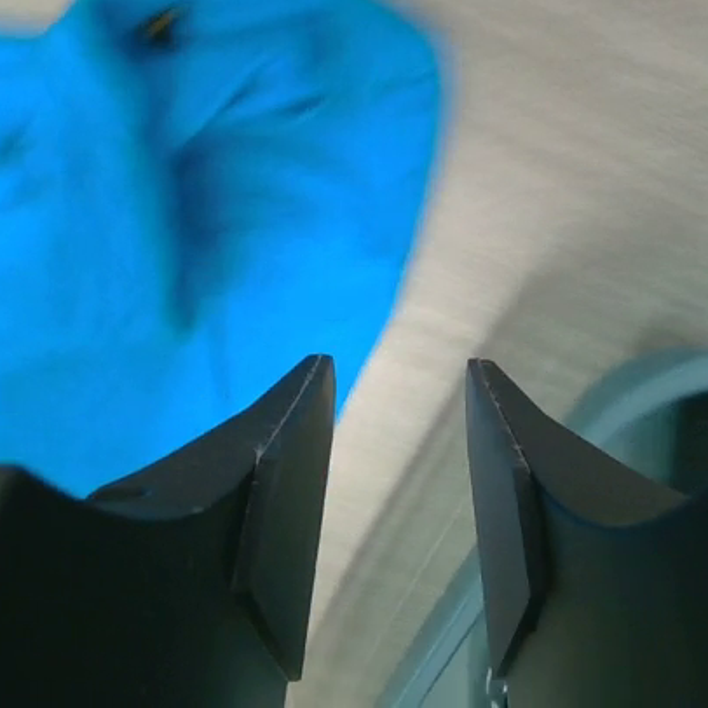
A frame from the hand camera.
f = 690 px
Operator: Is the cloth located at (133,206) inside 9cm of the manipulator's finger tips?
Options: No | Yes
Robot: No
